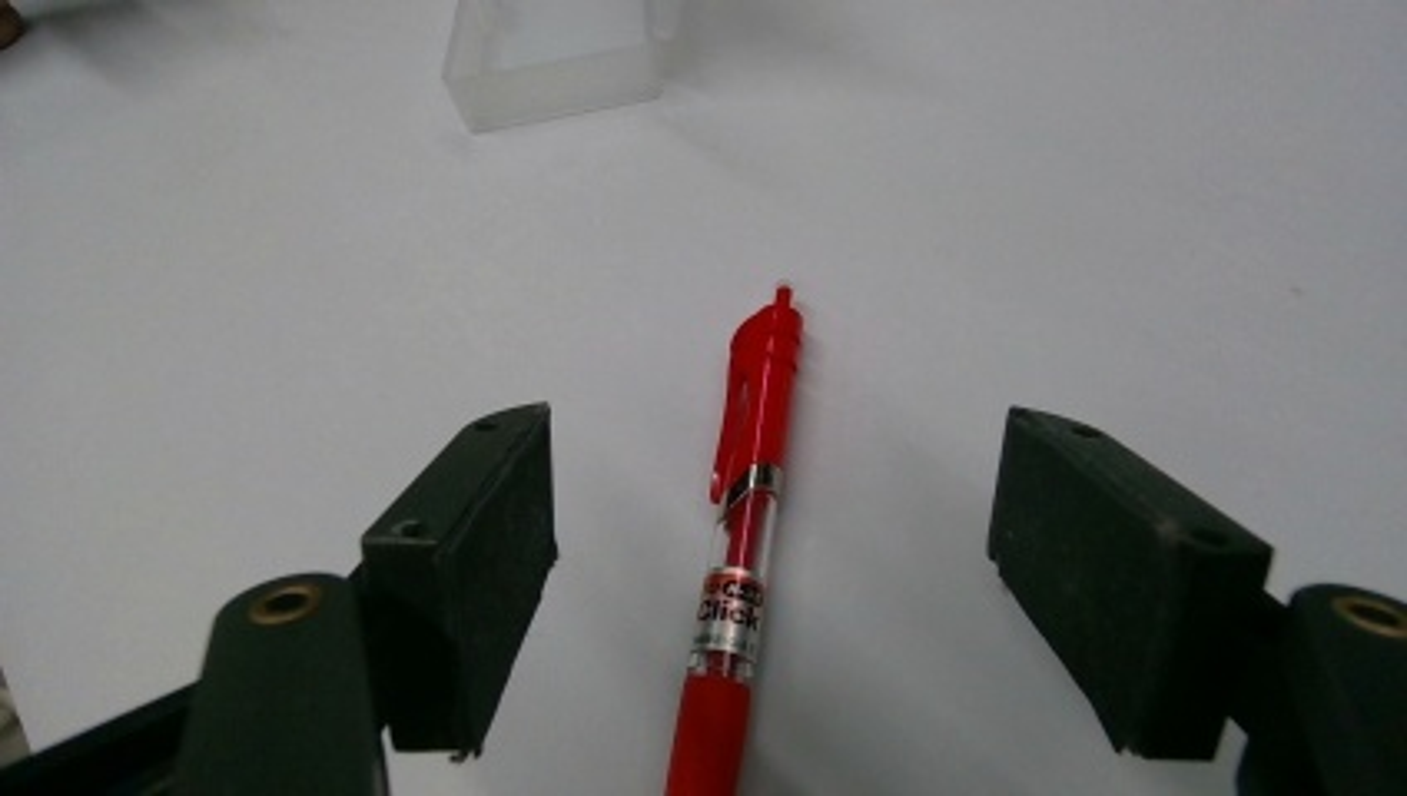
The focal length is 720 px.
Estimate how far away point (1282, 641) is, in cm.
6.3
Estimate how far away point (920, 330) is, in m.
0.17
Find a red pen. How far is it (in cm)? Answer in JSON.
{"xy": [711, 731], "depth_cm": 12.0}
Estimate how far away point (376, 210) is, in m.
0.23
